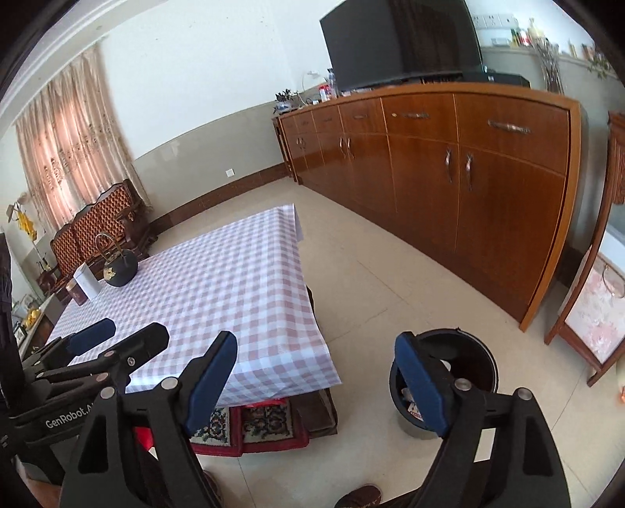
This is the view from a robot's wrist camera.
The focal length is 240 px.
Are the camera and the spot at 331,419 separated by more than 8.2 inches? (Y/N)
Y

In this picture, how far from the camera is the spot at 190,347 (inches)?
Approx. 13.2 inches

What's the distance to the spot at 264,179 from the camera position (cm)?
Approx. 274.9 centimeters

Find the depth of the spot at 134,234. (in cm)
Approx. 187.9 centimeters

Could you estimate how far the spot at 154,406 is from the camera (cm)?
Approx. 6.1 centimeters

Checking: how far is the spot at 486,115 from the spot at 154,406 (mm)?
Approx. 826 millimeters

